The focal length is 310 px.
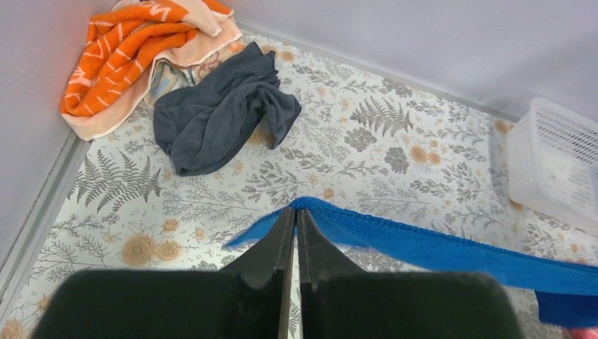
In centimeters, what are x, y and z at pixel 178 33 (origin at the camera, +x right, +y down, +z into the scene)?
(-20.4, -23.0, 52.3)

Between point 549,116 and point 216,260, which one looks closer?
point 216,260

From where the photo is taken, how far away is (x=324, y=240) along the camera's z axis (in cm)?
9.9

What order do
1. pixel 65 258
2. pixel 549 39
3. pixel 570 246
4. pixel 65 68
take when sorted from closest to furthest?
pixel 65 258 < pixel 65 68 < pixel 549 39 < pixel 570 246

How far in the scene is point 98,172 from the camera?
469 millimetres

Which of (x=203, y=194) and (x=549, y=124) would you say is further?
(x=549, y=124)

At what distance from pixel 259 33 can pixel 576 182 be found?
2.851 ft

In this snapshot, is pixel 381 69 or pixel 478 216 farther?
pixel 381 69

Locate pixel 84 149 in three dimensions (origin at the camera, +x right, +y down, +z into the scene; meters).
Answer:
(-0.339, -0.032, 0.484)

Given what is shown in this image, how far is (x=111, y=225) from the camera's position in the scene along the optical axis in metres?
0.448

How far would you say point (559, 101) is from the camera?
0.759m

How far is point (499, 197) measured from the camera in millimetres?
688

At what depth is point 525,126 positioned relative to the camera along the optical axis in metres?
0.678

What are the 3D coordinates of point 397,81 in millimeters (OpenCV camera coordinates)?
(235, -210, 730)

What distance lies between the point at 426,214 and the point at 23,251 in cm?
67.4

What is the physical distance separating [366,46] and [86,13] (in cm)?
52.6

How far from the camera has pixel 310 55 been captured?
67.9 cm

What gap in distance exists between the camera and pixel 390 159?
0.639m

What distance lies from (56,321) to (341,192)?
0.558 m

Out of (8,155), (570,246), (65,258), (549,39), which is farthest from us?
(570,246)

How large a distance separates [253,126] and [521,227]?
24.63 inches

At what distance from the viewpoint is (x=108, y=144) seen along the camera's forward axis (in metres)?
0.488

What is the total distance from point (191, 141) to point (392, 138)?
40.9 centimetres
